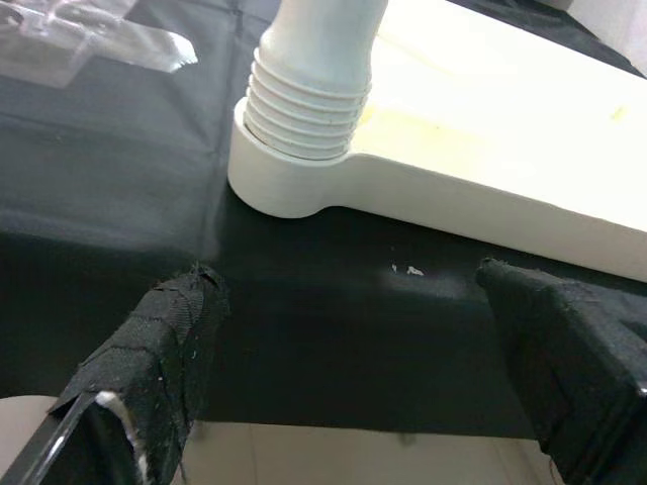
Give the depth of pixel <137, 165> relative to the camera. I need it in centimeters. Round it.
18

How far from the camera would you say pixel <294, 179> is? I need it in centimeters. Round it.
17

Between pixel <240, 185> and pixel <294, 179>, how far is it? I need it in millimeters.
27

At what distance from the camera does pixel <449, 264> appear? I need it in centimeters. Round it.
20

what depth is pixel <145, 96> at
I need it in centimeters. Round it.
21

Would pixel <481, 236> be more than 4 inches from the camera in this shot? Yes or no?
yes

